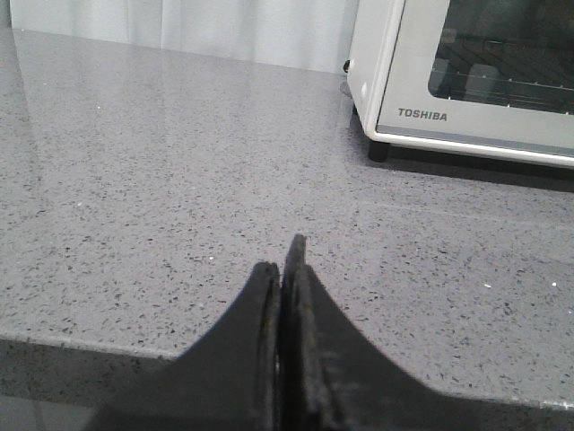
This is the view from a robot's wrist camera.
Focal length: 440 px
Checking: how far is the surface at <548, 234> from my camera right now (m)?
0.315

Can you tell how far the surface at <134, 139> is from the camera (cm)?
38.4

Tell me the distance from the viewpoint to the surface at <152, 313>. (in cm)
20.3

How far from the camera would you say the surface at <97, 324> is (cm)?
19.4

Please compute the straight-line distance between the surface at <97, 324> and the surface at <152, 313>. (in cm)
2.3

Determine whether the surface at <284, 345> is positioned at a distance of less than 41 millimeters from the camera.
Nope

